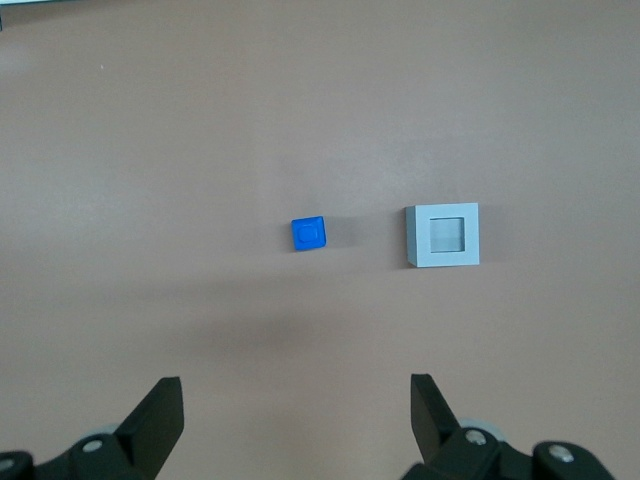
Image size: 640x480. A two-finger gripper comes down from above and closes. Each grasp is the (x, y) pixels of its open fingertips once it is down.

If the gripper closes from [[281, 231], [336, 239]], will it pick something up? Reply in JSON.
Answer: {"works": true}

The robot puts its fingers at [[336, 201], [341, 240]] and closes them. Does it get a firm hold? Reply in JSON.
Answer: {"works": false, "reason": "misses"}

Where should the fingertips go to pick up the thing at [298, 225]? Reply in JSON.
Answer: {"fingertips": [[287, 235], [330, 231]]}

